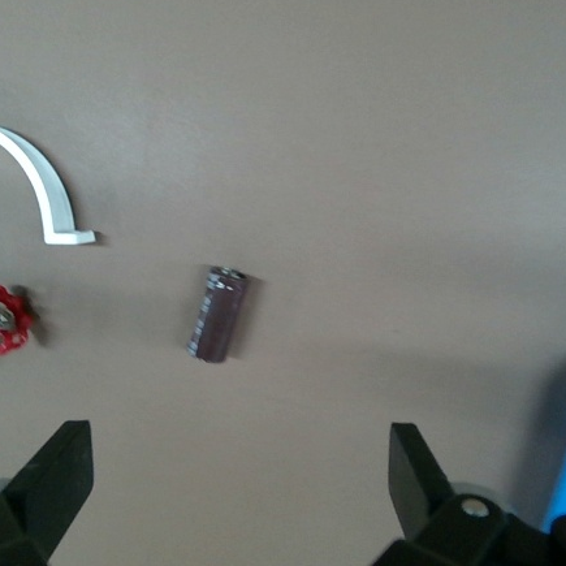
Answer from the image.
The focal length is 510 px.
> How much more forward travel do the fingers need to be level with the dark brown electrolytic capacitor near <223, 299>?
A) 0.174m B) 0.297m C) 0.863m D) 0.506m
A) 0.174m
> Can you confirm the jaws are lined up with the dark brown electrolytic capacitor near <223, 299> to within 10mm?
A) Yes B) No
B) No
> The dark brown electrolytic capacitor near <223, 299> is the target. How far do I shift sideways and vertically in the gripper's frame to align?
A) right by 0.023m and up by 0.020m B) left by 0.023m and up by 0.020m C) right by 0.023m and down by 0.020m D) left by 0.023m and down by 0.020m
B) left by 0.023m and up by 0.020m
